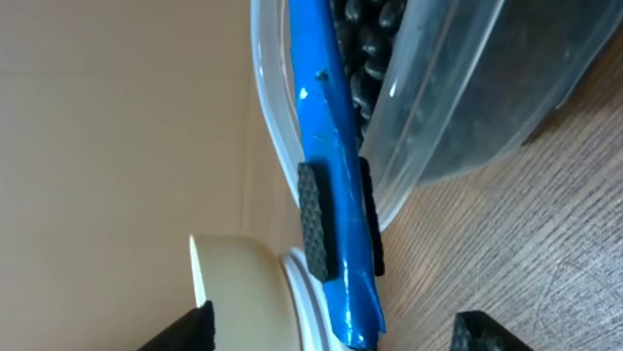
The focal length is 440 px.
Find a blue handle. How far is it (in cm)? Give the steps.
Position in the image: (324, 102)
Opposite edges: (308, 162), (357, 155)
Span in pixels = sqrt((357 - 308)^2 + (162 - 155)^2) = 49 px
True span ≈ 1.1 cm
Depth = focal length * true span / span in pixels = 440 * 1.1 / 49 = 9.9 cm
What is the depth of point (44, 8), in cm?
43.3
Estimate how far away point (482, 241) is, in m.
0.183
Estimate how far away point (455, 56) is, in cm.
7.9
